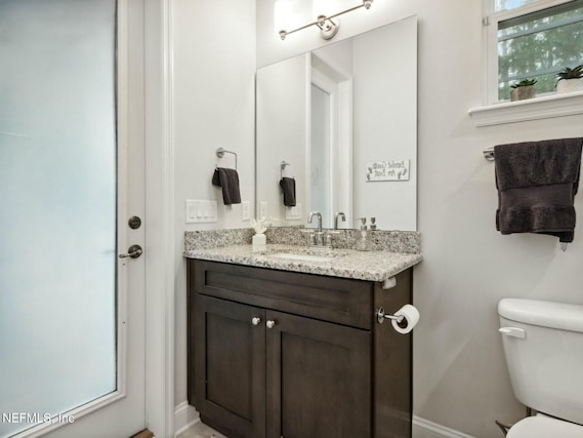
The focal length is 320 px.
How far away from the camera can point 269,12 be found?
2.07m

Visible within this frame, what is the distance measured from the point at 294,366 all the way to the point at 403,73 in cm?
144

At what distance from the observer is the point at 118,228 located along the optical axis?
4.95 ft

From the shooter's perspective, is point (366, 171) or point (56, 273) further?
point (366, 171)

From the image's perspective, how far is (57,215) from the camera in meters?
1.31

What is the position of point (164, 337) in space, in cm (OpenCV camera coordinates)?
(-63, 58, 157)

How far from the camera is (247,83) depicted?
207 cm

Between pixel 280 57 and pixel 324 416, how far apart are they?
1.96 meters

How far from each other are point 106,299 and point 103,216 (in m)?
0.38

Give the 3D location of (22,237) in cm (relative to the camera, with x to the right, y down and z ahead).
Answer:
(-103, 7, 121)

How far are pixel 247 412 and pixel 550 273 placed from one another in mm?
1397

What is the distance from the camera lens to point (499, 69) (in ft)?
4.70

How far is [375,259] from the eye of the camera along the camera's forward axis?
140 cm

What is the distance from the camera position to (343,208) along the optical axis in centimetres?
176

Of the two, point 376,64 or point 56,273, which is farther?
point 376,64

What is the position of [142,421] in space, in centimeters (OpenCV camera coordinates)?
(-75, 102, 161)

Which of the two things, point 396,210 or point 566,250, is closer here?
point 566,250

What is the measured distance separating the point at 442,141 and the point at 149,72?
145 centimetres

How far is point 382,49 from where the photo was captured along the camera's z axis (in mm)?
1620

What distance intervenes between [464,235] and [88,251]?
167cm

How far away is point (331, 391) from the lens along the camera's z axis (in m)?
1.20
